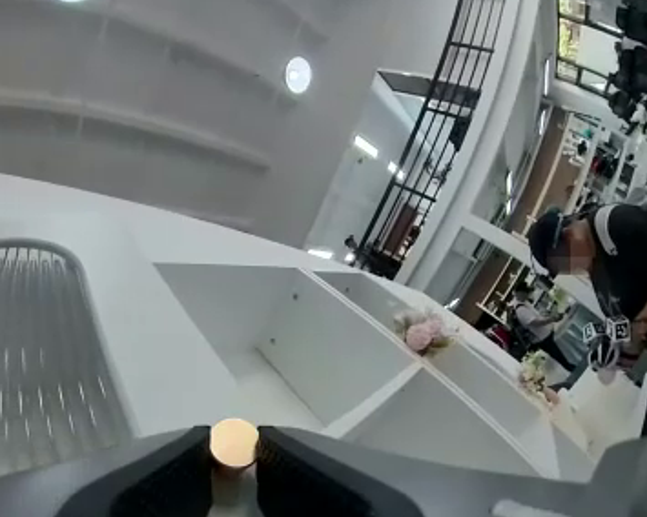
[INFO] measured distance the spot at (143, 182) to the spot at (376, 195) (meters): 4.99
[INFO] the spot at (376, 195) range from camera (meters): 6.68
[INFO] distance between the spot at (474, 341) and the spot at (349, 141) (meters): 4.25
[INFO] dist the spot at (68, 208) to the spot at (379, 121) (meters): 5.84
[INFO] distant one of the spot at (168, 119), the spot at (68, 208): spot at (168, 119)
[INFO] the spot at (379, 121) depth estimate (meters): 5.61
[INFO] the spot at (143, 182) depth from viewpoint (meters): 3.46
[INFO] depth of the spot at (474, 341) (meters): 1.84
